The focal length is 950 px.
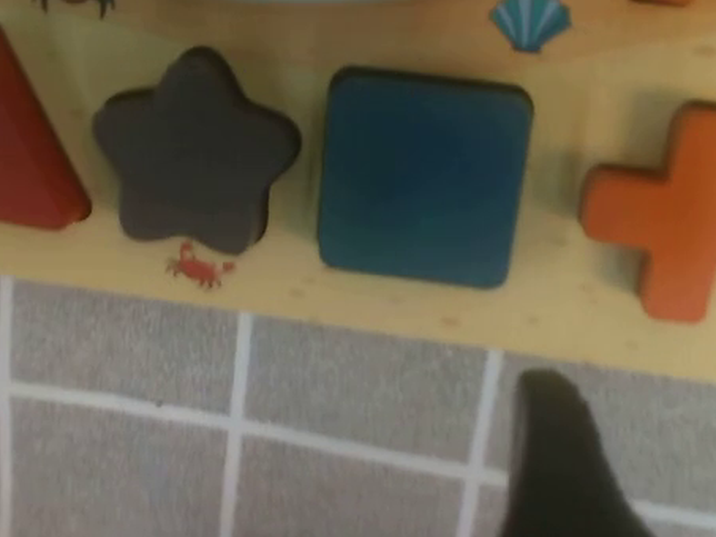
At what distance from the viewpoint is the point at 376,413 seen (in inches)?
7.65

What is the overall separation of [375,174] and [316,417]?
5.7 centimetres

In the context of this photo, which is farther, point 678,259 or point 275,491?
point 275,491

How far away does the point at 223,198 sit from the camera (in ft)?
0.57

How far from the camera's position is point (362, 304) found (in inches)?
7.31

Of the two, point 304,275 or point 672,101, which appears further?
point 304,275

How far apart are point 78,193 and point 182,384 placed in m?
0.04

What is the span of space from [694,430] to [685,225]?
0.04 metres

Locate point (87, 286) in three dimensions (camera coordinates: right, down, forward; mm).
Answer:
(-55, 4, 195)

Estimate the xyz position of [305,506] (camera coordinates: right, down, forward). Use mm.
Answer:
(-11, 51, 204)

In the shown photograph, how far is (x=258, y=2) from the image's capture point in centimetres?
17.1

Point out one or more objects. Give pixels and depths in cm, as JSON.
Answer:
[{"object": "plus", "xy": [694, 210], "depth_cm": 16.1}, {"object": "board", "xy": [386, 29], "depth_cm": 16.8}]

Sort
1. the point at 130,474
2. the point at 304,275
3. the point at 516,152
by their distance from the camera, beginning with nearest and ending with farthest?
the point at 516,152, the point at 304,275, the point at 130,474

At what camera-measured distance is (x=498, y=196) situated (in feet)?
0.55

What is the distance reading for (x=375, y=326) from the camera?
18.7cm

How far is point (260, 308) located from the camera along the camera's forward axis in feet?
0.62

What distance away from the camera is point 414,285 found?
0.18 metres

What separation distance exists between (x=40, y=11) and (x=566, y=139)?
0.10 meters
